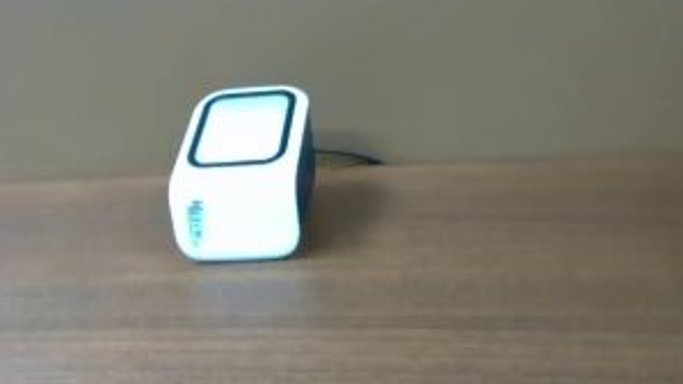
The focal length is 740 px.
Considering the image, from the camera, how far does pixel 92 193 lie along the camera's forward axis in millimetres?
673

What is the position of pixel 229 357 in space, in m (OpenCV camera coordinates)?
(-0.063, 0.095, 0.430)

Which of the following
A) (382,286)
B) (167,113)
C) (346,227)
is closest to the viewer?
(382,286)

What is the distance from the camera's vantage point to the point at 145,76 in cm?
65.0

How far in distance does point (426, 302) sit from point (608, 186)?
0.645 ft

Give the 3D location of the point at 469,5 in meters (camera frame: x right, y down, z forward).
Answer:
(0.100, -0.145, 0.572)

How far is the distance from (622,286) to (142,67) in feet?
1.414

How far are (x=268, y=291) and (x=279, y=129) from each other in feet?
0.405

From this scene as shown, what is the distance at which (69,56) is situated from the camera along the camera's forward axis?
0.654 metres

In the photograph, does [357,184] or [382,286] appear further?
[357,184]

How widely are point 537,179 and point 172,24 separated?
1.066 feet

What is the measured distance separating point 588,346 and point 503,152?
10.13 inches

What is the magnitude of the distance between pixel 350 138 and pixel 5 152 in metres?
0.326

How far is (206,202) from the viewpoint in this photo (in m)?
0.511

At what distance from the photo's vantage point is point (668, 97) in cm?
57.4

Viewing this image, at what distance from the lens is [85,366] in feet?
1.445

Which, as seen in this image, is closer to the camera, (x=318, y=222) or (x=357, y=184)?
(x=318, y=222)

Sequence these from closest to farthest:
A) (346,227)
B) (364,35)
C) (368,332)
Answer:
(368,332) → (346,227) → (364,35)

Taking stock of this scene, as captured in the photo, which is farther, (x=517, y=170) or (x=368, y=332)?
(x=517, y=170)

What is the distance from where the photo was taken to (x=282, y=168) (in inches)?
20.15

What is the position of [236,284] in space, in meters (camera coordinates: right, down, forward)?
(-0.069, 0.061, 0.499)

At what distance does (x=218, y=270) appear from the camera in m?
0.522

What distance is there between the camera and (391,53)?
1.973 ft
